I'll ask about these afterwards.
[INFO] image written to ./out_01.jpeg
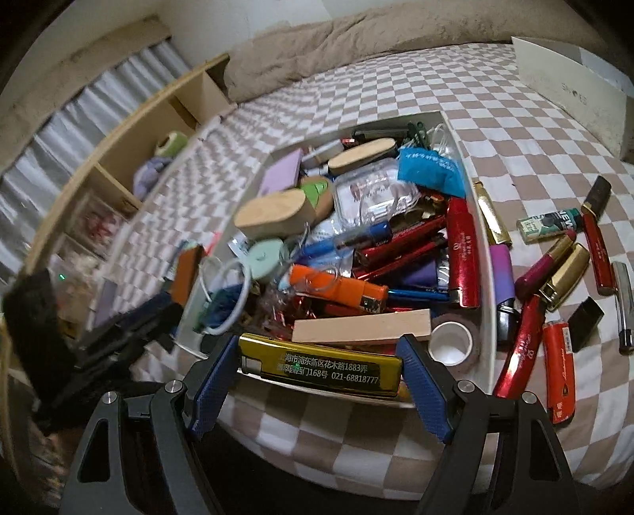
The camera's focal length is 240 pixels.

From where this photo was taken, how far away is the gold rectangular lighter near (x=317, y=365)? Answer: 10.0 cm
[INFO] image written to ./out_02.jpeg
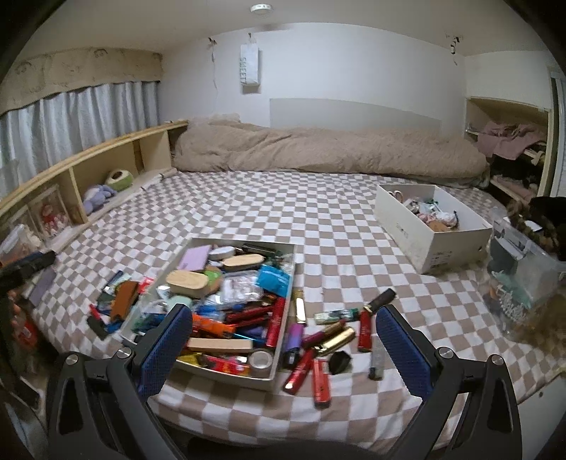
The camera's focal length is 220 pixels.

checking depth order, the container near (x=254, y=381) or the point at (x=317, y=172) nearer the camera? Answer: the container near (x=254, y=381)
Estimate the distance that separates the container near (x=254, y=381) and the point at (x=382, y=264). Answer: 38.4 cm
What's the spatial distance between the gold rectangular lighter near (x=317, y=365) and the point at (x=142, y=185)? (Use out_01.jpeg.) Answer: 92.7 cm
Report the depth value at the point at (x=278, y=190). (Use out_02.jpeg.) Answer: 87.1 cm
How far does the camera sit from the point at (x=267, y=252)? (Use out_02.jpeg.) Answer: 47.9 cm
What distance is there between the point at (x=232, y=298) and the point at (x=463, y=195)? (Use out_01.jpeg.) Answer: 23.7 cm
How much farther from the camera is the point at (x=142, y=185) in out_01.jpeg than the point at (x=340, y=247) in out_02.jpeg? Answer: 12.2 cm
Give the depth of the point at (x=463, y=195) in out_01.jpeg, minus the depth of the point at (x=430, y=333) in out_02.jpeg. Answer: -11.9 cm
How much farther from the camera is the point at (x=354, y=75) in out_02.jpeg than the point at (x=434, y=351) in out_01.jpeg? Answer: 87.0 cm
